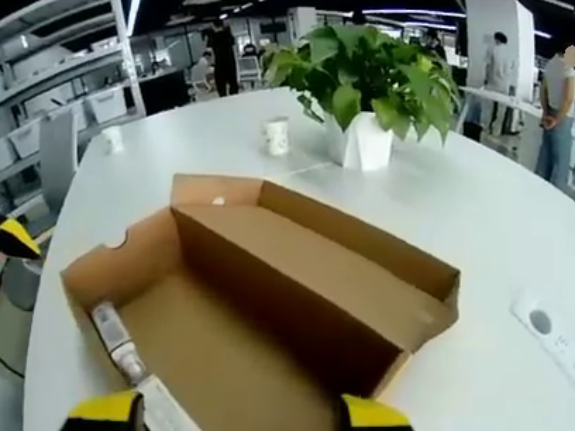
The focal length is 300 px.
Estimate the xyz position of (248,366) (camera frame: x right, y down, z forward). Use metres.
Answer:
(-0.033, 0.138, 0.245)

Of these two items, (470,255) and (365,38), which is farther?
(365,38)

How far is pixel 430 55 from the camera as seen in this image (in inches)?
17.74

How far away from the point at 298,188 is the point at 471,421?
0.455 meters

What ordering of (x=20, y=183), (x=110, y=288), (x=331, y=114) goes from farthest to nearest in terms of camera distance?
(x=20, y=183)
(x=331, y=114)
(x=110, y=288)

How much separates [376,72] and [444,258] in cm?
32.1

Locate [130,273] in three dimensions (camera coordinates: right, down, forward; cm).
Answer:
(-18.2, 6.5, 30.7)

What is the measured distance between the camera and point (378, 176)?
0.579m

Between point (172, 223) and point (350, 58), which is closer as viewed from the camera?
point (172, 223)

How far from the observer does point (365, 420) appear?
78mm

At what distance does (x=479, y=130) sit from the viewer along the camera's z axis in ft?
10.318

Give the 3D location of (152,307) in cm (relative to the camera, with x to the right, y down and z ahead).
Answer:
(-15.5, 10.6, 30.8)

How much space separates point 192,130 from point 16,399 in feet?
3.112

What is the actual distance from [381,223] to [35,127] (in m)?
2.180

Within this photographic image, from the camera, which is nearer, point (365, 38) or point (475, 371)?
point (475, 371)

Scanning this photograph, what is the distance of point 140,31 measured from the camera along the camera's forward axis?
14.562 feet

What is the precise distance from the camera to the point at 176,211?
1.053ft

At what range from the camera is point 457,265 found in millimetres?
358

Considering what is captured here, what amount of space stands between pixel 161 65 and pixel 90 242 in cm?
571.2

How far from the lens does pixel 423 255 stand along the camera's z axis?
0.994 feet

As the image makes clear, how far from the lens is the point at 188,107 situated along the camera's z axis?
1.407 metres

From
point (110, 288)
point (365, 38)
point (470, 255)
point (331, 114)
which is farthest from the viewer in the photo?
point (331, 114)

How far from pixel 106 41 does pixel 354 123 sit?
3.073 meters
